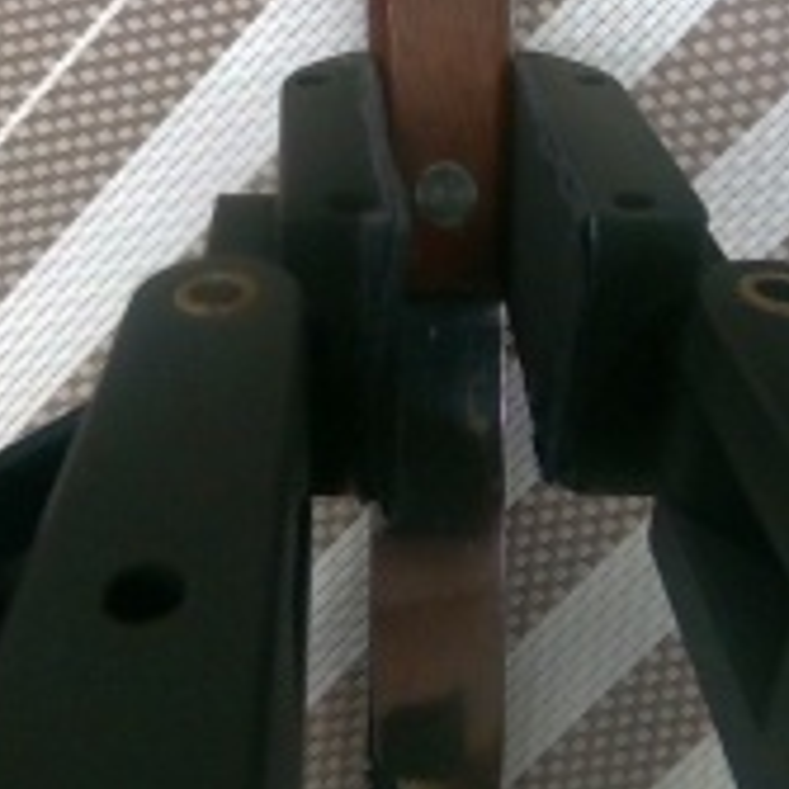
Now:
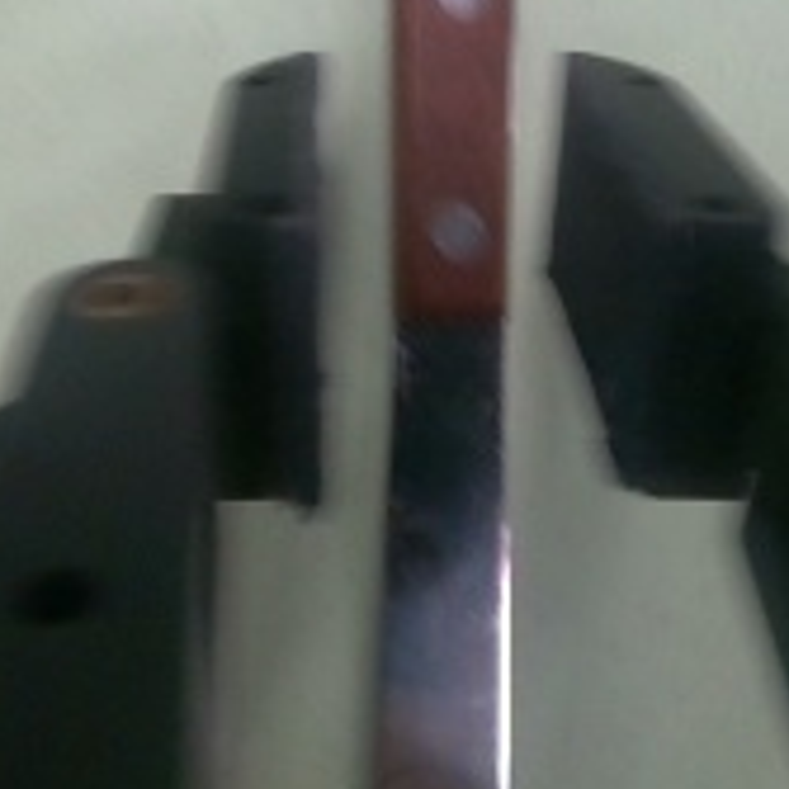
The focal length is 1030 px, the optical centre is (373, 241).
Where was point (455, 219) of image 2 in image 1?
moved
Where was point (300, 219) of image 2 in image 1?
moved
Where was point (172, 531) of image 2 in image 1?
on the gripper
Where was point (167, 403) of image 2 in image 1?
on the gripper
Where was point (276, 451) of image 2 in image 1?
on the gripper
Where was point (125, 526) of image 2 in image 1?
on the gripper
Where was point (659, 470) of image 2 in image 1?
on the gripper
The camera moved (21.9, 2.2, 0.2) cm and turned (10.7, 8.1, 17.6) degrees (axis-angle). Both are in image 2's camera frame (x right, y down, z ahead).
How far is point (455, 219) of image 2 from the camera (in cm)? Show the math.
Same point in image 1: it moved, so can't triangulate
Estimated depth: about 11.0 cm
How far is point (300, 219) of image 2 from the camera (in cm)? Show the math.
Same point in image 1: it moved, so can't triangulate
Estimated depth: about 8.3 cm
